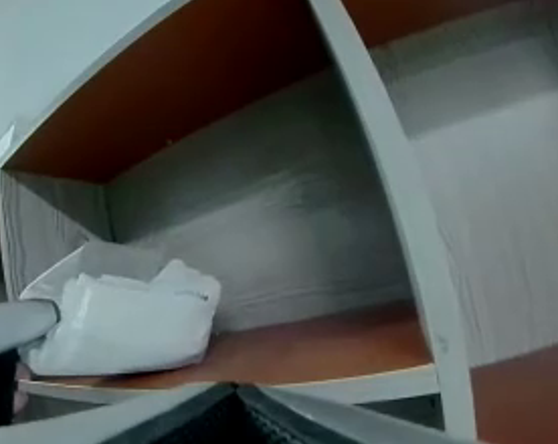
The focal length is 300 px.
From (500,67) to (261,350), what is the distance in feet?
0.907

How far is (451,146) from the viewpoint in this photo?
0.710ft

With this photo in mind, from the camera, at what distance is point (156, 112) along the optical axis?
0.242 meters

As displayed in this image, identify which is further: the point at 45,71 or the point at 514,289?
the point at 45,71

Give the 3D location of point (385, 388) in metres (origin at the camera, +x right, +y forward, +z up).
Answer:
(0.041, 0.104, -0.062)

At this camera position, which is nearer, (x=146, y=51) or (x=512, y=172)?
(x=146, y=51)

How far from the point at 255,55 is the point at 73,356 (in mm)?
243

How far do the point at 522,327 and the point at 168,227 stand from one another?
326 mm

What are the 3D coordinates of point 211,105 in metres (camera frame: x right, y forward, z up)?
(-0.060, 0.262, 0.106)

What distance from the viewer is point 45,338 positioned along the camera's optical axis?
0.509 feet

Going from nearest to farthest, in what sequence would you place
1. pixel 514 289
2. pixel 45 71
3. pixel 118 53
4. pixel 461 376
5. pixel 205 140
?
1. pixel 461 376
2. pixel 118 53
3. pixel 514 289
4. pixel 205 140
5. pixel 45 71

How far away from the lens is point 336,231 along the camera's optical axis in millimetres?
245

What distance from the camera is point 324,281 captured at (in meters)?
0.246

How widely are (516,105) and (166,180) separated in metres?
0.323

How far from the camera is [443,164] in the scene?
0.715 feet

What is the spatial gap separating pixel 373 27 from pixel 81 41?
43.7cm

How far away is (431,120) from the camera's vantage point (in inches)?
8.74

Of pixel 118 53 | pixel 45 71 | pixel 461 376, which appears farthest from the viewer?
pixel 45 71

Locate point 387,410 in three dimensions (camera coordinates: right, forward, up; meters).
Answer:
(0.088, 0.210, -0.146)

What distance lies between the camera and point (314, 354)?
0.153 meters

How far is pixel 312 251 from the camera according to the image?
0.251 m

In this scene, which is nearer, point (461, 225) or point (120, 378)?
point (120, 378)

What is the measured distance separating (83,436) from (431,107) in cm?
27.5
